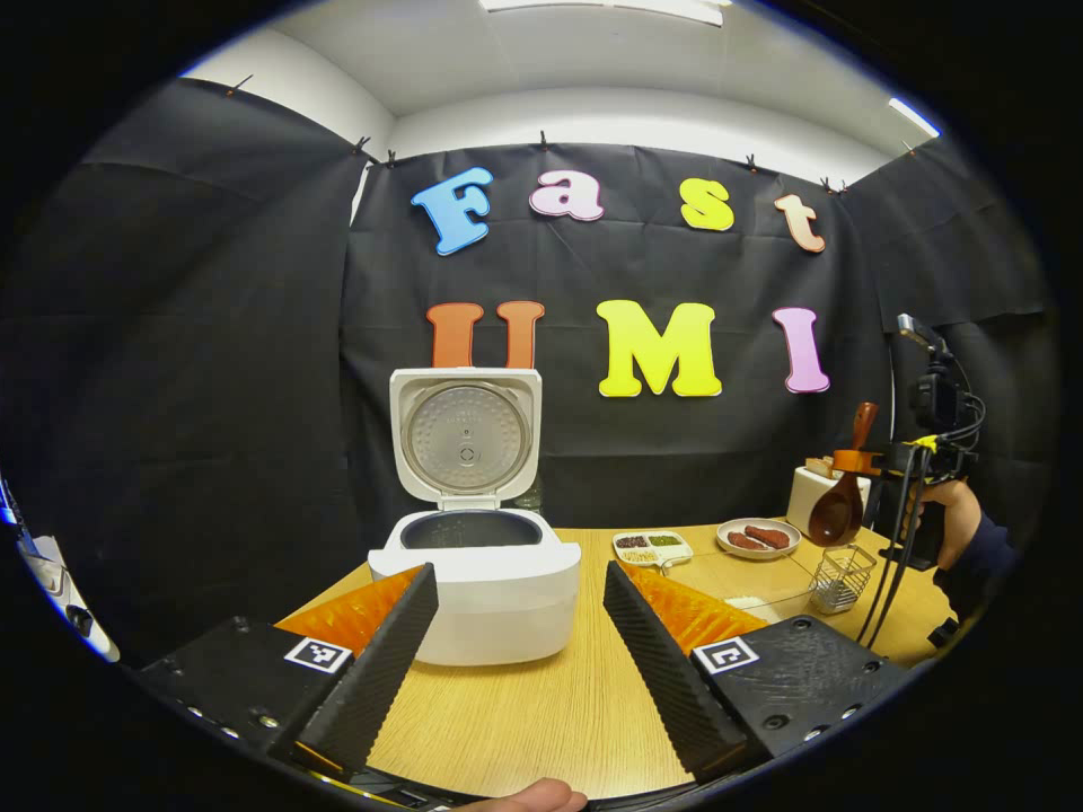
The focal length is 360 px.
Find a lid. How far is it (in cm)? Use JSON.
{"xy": [469, 407], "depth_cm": 52.1}
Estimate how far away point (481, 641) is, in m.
0.301
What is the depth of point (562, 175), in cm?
89.3
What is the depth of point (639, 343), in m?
0.894
